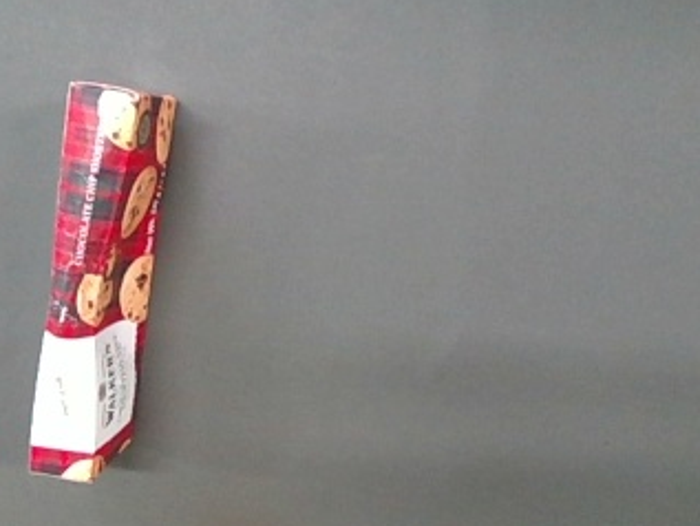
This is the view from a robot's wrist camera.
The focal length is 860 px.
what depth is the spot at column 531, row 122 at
Depth: 21.8 inches.
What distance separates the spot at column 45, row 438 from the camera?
Around 19.3 inches.
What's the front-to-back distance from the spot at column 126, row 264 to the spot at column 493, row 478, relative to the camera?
Depth difference is 3.1 inches.
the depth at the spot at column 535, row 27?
Its depth is about 21.4 inches.
